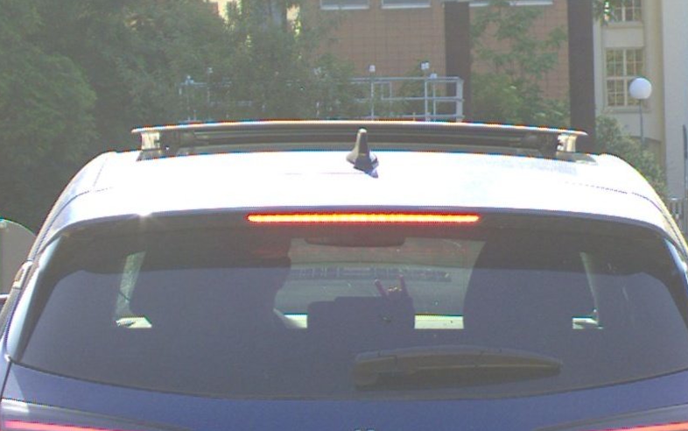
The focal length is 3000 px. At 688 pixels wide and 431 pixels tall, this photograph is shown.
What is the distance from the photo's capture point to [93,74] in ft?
179

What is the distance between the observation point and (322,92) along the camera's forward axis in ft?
135

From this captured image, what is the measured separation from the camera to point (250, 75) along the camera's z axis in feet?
139

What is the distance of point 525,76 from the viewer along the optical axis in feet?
209

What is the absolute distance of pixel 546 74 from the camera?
66.6m

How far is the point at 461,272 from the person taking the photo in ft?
16.5

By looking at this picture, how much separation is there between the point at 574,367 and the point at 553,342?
124 mm

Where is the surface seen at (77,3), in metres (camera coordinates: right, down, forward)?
(-5.60, -4.45, 63.39)

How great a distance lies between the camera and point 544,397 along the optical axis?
494cm

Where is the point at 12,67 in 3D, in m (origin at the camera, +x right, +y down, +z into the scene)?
(-5.94, -2.65, 54.10)

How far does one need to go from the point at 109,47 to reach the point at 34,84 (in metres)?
8.23

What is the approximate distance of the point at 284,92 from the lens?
4117 centimetres

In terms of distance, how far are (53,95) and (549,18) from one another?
17907 mm

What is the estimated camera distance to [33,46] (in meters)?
55.6

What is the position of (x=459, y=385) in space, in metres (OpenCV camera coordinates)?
(0.19, 0.28, 4.96)
